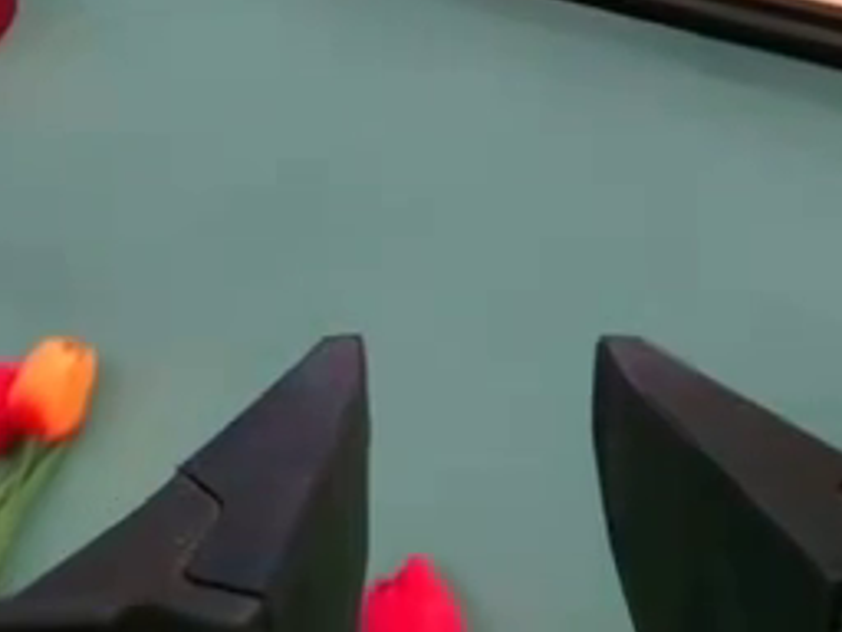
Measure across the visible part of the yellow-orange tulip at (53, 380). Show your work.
Actual size ≈ 4.3 cm
Edges: (42, 438), (61, 341)
Size in pixels = √((61 - 42)² + (438 - 341)²) = 99 px
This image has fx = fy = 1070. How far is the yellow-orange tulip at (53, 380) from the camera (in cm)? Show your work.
Depth = focal length · actual size / size in pixels = 1070 · 4.3 / 99 = 46.5 cm
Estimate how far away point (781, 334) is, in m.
0.400
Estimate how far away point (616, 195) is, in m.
0.452
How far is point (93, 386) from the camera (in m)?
0.505
